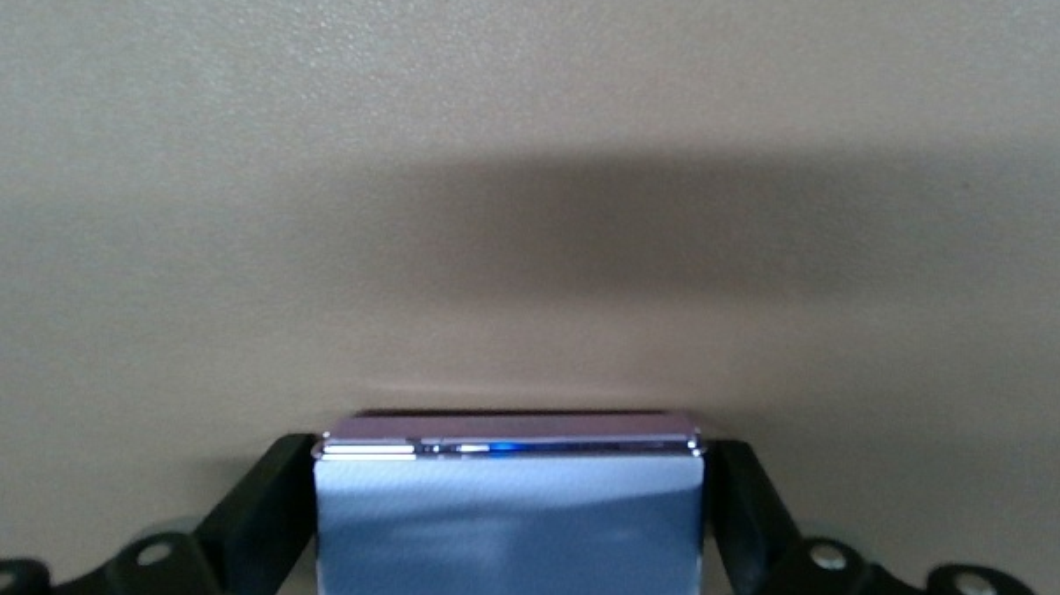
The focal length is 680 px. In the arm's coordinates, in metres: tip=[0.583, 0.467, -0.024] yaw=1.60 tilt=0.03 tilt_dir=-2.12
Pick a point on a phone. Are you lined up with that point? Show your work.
Phone: at (511, 534)
Going straight down, the gripper lands at: (521, 458)
Error right in the image ≈ 0.001 m
Error up in the image ≈ 0.004 m
Image right, in the arm's axes = (cos(yaw), sin(yaw)) = (cos(1.60), sin(1.60)) = (-0.029, 1.000)
Image up, in the arm's axes = (-sin(yaw), cos(yaw)) = (-1.000, -0.029)
Move = error right × image right + error up × image up = 0.001 × (-0.029, 1.000) + 0.004 × (-1.000, -0.029) = (-0.004, 0.001) m
Target = tip + move = (0.583, 0.467) + (-0.004, 0.001) = (0.579, 0.468) m
Distance to move = √((-0.004)² + 0.001²) = 0.004 m
Lined up (within 0.02 m)? 0.004 < 0.02, so yes
